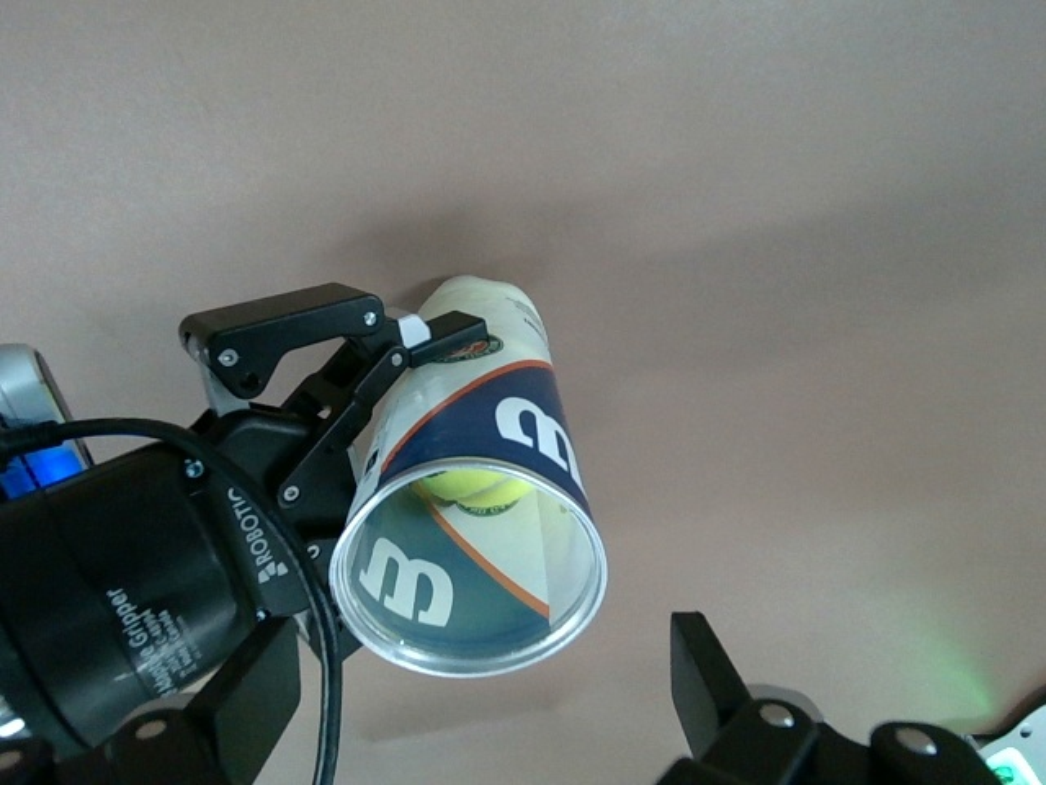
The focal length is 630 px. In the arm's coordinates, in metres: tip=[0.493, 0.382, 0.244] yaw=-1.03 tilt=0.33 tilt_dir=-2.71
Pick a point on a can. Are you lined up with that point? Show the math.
Can: pixel (474, 540)
Where the gripper would land: (501, 470)
Gap right in the picture ~ -0.009 m
Gap up in the picture ~ -0.021 m
Picture right, in the arm's axes = (cos(yaw), sin(yaw)) = (cos(-1.03), sin(-1.03)) = (0.515, -0.857)
Picture up, in the arm's axes = (-sin(yaw), cos(yaw)) = (0.857, 0.515)
Move = gap right * picture right + gap up * picture up = -0.009 * (0.515, -0.857) + (-0.021) * (0.857, 0.515) = (-0.023, -0.003) m
Target = tip + move = (0.493, 0.382) + (-0.023, -0.003) = (0.470, 0.379) m
Distance to move = sqrt((-0.023)**2 + (-0.003)**2) = 0.023 m
Lined up (within 0.02 m)? 0.023 >= 0.02, so no
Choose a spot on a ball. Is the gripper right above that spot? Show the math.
Ball: pixel (471, 488)
Where the gripper would land: (501, 470)
Gap right in the picture ~ -0.010 m
Gap up in the picture ~ -0.008 m
Picture right, in the arm's axes = (cos(yaw), sin(yaw)) = (cos(-1.03), sin(-1.03)) = (0.515, -0.857)
Picture up, in the arm's axes = (-sin(yaw), cos(yaw)) = (0.857, 0.515)
Move = gap right * picture right + gap up * picture up = -0.010 * (0.515, -0.857) + (-0.008) * (0.857, 0.515) = (-0.012, 0.004) m
Target = tip + move = (0.493, 0.382) + (-0.012, 0.004) = (0.481, 0.386) m
Distance to move = sqrt((-0.012)**2 + 0.004**2) = 0.013 m
Lined up (within 0.02 m)? 0.013 < 0.02, so yes
